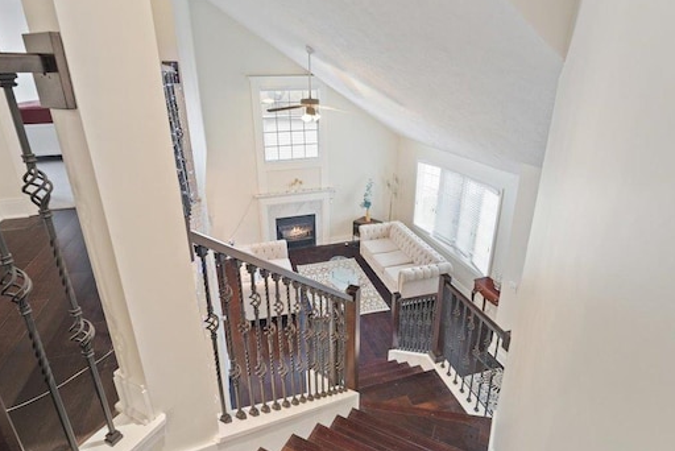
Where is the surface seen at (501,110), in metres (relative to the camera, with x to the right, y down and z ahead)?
(1.22, -0.86, 2.77)

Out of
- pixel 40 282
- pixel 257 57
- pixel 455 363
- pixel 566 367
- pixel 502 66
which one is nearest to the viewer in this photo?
pixel 566 367

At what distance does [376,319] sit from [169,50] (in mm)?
5349

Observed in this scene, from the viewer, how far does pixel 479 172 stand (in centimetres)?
612

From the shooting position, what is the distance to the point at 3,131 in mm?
2070

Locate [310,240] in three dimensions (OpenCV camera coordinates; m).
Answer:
(-0.61, 0.33, 8.49)

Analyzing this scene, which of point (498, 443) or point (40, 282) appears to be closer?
point (40, 282)

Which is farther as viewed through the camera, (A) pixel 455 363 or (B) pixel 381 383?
(A) pixel 455 363

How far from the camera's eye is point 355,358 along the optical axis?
2.87 meters

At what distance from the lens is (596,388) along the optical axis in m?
0.84

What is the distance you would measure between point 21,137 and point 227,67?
6.66 meters

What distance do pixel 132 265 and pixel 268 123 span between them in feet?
22.3

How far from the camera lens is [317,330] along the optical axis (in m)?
2.86

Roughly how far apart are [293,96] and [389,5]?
18.3 ft

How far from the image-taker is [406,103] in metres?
4.37

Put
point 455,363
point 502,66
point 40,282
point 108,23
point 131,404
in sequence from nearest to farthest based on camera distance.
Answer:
point 108,23, point 131,404, point 40,282, point 502,66, point 455,363

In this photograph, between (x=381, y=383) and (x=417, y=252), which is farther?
(x=417, y=252)

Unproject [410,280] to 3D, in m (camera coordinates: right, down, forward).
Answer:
(1.19, 0.88, 6.15)

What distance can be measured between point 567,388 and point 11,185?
2.92 m

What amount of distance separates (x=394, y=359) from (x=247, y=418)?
3026 millimetres

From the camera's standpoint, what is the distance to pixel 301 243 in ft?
27.7

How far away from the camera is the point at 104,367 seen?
138cm

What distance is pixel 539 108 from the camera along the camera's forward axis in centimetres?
239
